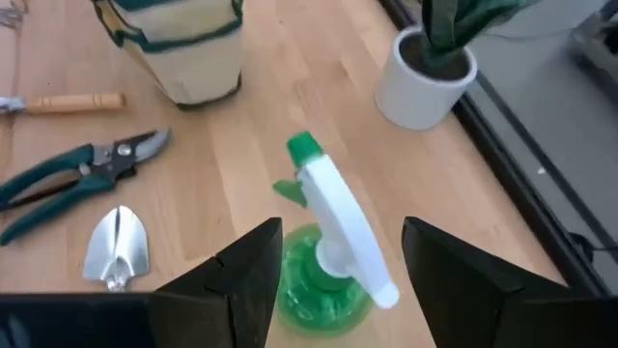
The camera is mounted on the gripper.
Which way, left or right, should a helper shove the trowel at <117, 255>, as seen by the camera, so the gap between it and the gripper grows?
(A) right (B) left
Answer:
(B)
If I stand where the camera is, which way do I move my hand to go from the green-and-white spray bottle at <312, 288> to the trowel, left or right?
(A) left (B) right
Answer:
(A)
